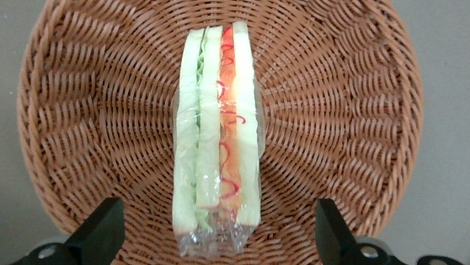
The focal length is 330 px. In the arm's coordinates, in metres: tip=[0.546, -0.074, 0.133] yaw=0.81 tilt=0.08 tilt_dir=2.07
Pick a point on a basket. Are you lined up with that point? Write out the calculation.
Basket: at (344, 45)
Spot straight below the gripper: (222, 197)
Offset right in the picture ≈ 0.098 m
Offset up in the picture ≈ 0.086 m
Picture right, in the arm's axes = (cos(yaw), sin(yaw)) = (cos(0.81), sin(0.81)) = (0.689, 0.724)
Picture up, in the arm's axes = (-sin(yaw), cos(yaw)) = (-0.724, 0.689)
Move = offset right · picture right + offset up · picture up = 0.098 · (0.689, 0.724) + 0.086 · (-0.724, 0.689) = (0.005, 0.130) m
Target = tip + move = (0.546, -0.074) + (0.005, 0.130) = (0.551, 0.056) m
Length of the move = √(0.005² + 0.130²) = 0.130 m
Lined up (within 0.02 m)? 0.130 ≥ 0.02, so no
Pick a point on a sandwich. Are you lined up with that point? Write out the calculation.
Sandwich: at (216, 137)
Spot straight below the gripper: (222, 197)
Offset right in the picture ≈ -0.004 m
Offset up in the picture ≈ 0.028 m
Picture right, in the arm's axes = (cos(yaw), sin(yaw)) = (cos(0.81), sin(0.81)) = (0.689, 0.724)
Picture up, in the arm's axes = (-sin(yaw), cos(yaw)) = (-0.724, 0.689)
Move = offset right · picture right + offset up · picture up = -0.004 · (0.689, 0.724) + 0.028 · (-0.724, 0.689) = (-0.023, 0.016) m
Target = tip + move = (0.546, -0.074) + (-0.023, 0.016) = (0.523, -0.058) m
Length of the move = √((-0.023)² + 0.016²) = 0.028 m
Lined up (within 0.02 m)? 0.028 ≥ 0.02, so no
